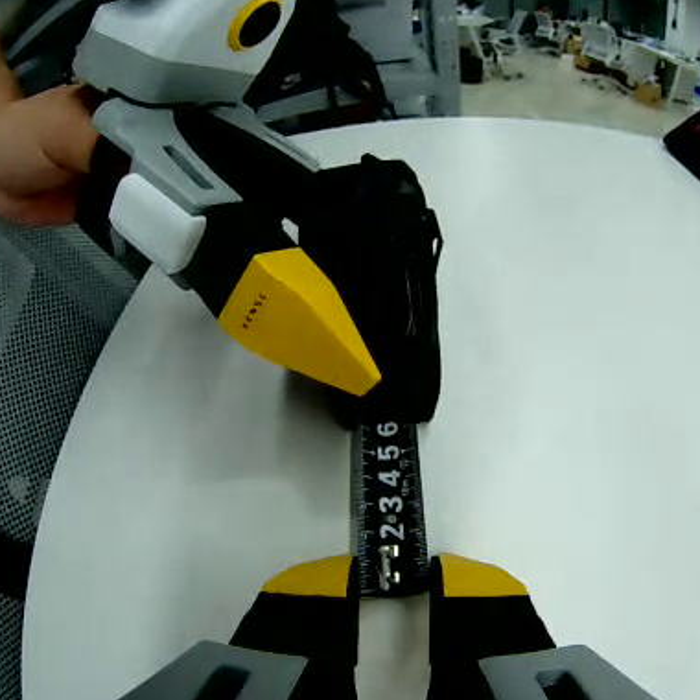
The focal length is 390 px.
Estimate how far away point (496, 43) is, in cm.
293.8
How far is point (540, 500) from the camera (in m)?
0.137
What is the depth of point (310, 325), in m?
0.106
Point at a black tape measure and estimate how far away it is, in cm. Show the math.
Position in the image: (384, 478)
Edge pixels: (352, 513), (422, 506)
Size in the image = √((422 − 352)² + (513 − 506)²) = 70 px
Actual size ≈ 2.2 cm
Depth = focal length × actual size ÷ size in the image = 390 × 2.2 ÷ 70 = 12.3 cm
